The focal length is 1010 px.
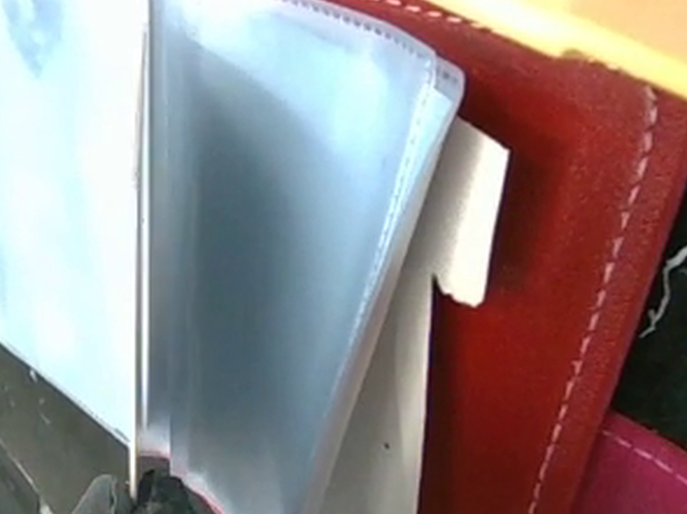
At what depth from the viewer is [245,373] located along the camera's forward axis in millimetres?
152

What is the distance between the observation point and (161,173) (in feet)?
0.512

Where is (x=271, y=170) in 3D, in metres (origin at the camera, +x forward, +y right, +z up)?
(0.140, -0.010, 0.011)

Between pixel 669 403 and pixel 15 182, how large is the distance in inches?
5.00

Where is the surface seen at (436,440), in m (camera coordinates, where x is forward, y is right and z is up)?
(0.139, 0.012, -0.025)

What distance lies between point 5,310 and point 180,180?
0.241 ft

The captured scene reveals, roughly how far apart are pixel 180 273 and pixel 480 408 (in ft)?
0.180

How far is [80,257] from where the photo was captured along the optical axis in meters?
0.181

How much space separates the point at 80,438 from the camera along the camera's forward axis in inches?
9.40

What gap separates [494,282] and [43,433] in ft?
0.549

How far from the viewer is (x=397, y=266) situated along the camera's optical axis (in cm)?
12.7

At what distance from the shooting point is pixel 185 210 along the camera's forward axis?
15.7 centimetres

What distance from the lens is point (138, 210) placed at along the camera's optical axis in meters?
0.157

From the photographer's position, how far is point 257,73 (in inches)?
5.47

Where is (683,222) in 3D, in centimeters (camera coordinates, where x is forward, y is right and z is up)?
(11.2, 3.4, 0.3)

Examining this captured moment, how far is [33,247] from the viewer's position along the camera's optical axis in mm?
193
